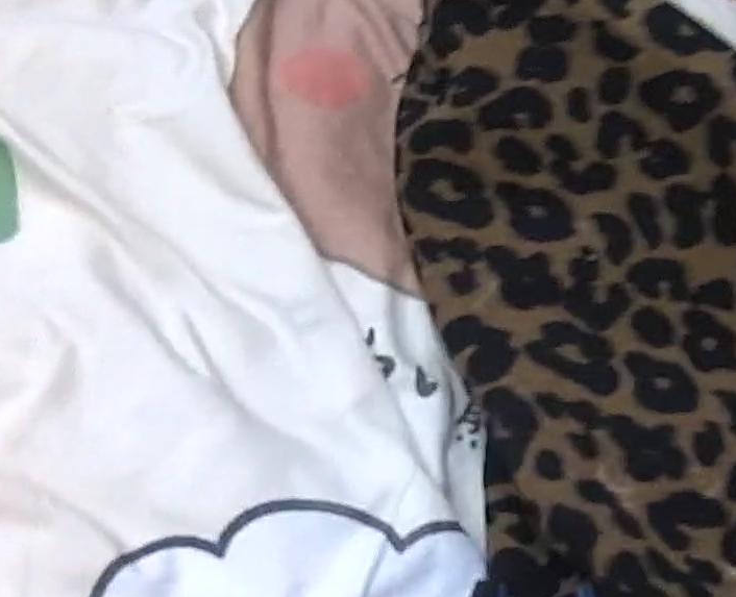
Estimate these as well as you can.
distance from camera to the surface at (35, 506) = 21.8 centimeters
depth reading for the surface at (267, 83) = 30.8 centimeters
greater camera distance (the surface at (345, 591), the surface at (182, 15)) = The surface at (182, 15)
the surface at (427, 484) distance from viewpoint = 23.9 centimeters
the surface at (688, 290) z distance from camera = 27.1 centimeters
